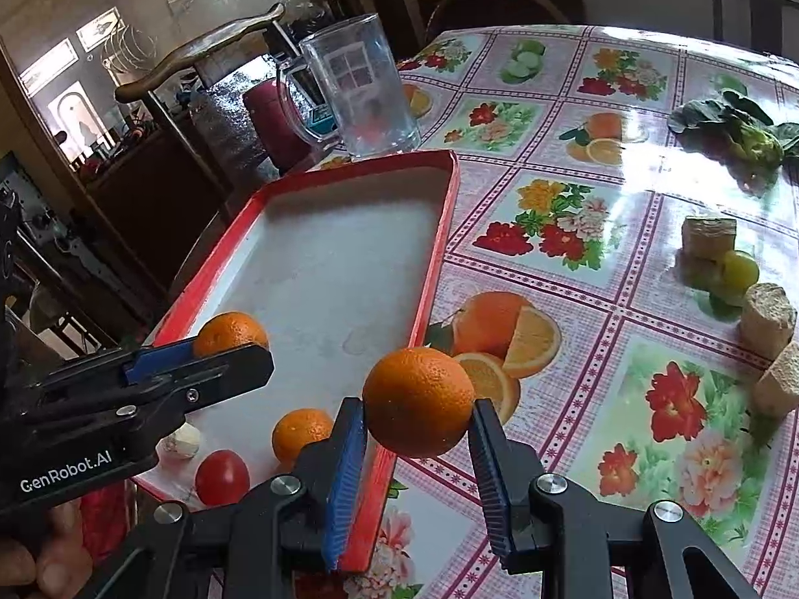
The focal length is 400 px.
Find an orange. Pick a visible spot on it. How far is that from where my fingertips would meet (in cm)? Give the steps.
Where the fingertips would meet: at (417, 416), depth ≈ 12.9 cm
Orange: at (420, 397), depth ≈ 11.1 cm
Ahead = object depth - fingertip depth = 11.1 - 12.9 = -1.8 cm
Right of the fingertips ≈ 0.1 cm
Down from the fingertips ≈ -1.1 cm
Straight-line distance = sqrt(ahead^2 + right^2 + down^2) = sqrt((-1.8)^2 + 0.1^2 + (-1.1)^2) = 2.1 cm
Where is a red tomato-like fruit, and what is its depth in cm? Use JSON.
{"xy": [222, 478], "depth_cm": 17.5}
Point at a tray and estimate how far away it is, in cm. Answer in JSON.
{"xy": [333, 259], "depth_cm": 30.5}
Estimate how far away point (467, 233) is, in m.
0.283
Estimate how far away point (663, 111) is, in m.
0.303
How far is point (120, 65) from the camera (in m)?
2.575
